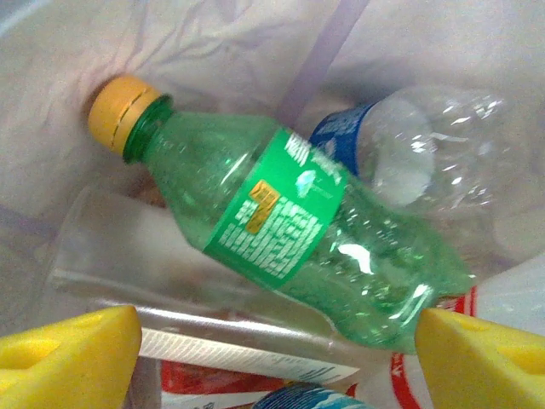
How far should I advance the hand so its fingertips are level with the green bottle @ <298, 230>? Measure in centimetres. 2.8
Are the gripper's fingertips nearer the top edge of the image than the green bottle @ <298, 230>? no
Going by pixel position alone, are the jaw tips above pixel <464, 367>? yes
